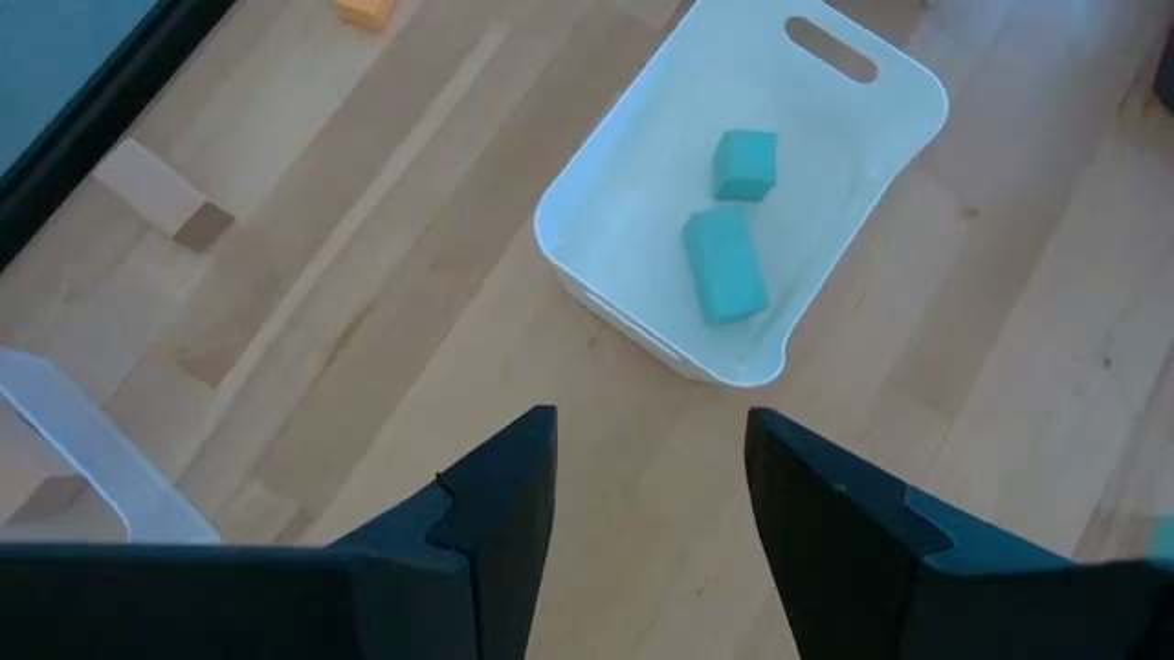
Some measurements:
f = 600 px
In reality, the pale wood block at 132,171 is 2.9 cm wide.
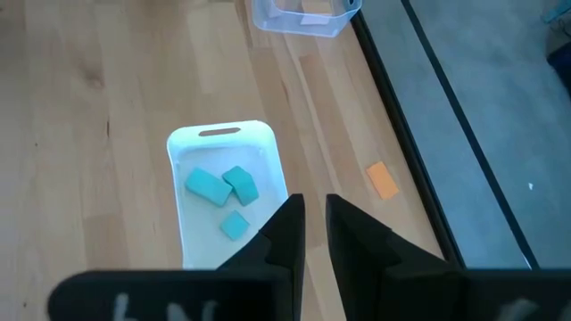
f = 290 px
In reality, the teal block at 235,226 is 3.2 cm wide.
